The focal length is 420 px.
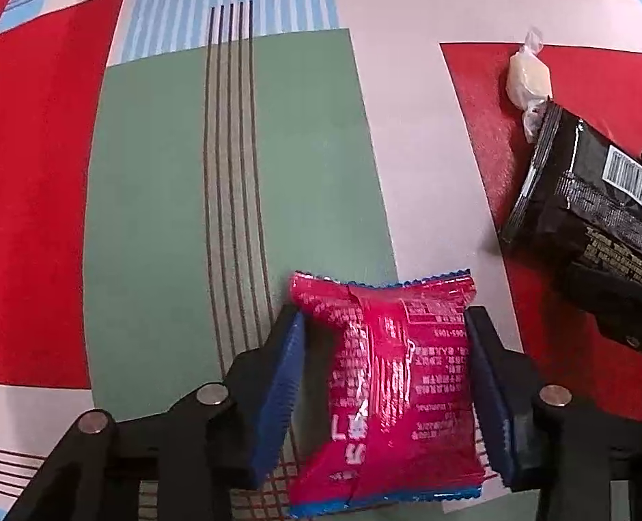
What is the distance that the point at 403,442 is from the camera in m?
0.10

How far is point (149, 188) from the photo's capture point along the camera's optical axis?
140 millimetres

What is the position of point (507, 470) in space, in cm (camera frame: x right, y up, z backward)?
(3.3, -4.1, -6.7)

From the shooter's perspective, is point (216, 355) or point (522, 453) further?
point (216, 355)

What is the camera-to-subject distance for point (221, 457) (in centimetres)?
7.2

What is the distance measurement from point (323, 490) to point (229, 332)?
0.185 ft

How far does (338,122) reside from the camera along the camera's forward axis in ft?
0.47

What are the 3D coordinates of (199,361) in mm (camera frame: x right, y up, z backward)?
(-39, -32, -127)

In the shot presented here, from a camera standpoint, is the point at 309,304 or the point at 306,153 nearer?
the point at 309,304

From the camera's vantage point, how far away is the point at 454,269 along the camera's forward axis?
0.13 meters

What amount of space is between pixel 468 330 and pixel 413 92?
0.303ft

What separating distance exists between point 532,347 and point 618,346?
0.04m

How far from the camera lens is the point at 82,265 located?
134 millimetres

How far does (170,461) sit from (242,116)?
0.389ft

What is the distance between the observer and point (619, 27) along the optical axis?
0.510ft

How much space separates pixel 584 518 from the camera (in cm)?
4.5

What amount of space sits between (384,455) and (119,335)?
9.2 cm

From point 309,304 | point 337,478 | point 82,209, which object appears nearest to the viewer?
point 337,478

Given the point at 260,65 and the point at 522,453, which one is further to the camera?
the point at 260,65

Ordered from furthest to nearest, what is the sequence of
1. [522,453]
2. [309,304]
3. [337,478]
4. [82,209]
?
1. [82,209]
2. [309,304]
3. [337,478]
4. [522,453]

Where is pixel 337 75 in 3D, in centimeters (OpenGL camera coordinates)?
(0.5, 7.0, -14.9)

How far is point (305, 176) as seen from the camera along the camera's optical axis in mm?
140

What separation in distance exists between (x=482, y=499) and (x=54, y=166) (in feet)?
0.65
